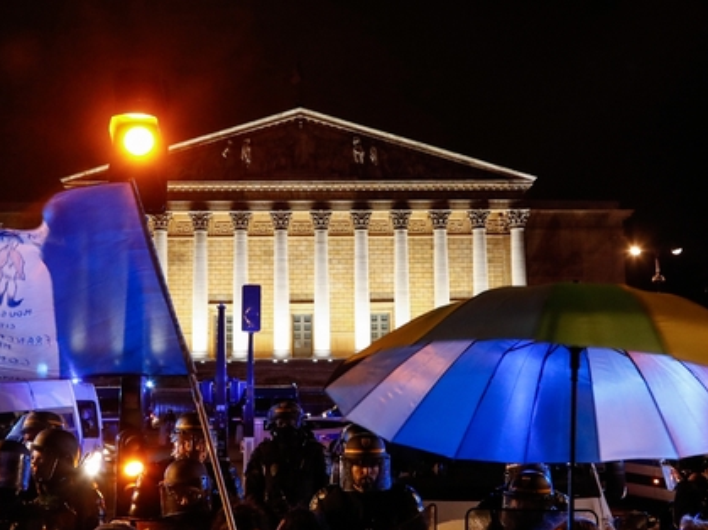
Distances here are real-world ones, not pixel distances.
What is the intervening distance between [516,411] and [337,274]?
138ft

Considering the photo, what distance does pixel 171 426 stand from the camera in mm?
14461

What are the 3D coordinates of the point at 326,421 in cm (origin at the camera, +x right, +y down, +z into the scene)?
(-62, 358, 1821)

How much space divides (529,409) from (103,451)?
8018 mm

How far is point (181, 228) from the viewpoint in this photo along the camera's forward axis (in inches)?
1770

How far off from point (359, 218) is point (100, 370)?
133ft

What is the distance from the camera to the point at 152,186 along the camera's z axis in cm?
482

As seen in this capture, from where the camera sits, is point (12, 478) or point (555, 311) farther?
point (12, 478)

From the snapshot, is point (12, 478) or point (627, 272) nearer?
point (12, 478)

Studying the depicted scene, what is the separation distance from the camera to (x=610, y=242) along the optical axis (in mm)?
47118

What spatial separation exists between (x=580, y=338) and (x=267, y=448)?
5.07 m

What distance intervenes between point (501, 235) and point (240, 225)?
1501 centimetres

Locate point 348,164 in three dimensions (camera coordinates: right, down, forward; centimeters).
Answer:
(-29, -555, 4443)

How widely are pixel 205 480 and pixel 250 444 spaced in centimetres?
1044

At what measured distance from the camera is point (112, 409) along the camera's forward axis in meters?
19.6

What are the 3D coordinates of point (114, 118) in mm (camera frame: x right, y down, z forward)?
(-1443, -878, 4787)

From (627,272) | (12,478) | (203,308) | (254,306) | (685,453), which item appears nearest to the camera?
(685,453)

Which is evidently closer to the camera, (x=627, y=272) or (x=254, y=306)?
(x=254, y=306)

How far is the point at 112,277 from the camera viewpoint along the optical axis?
144 inches

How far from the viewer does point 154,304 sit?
140 inches

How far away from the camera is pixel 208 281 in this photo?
45200 millimetres

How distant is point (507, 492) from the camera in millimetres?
5006

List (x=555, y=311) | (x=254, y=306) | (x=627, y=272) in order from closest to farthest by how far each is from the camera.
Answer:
1. (x=555, y=311)
2. (x=254, y=306)
3. (x=627, y=272)
